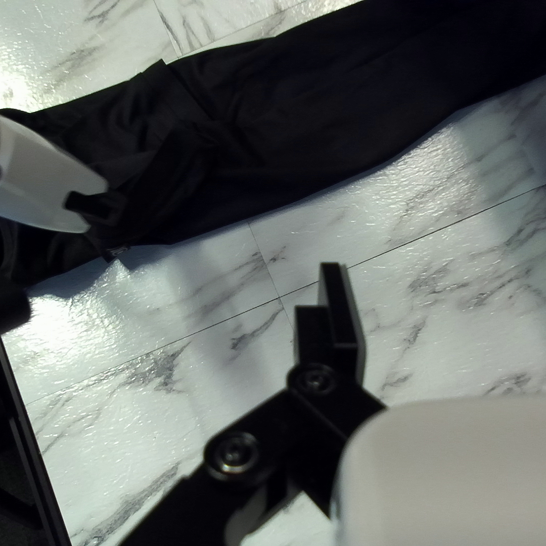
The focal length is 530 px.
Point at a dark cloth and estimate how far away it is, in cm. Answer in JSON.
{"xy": [245, 124], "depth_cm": 59.7}
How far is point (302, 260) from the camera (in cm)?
58.3
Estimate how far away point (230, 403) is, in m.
0.571
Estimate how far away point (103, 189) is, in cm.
42.5
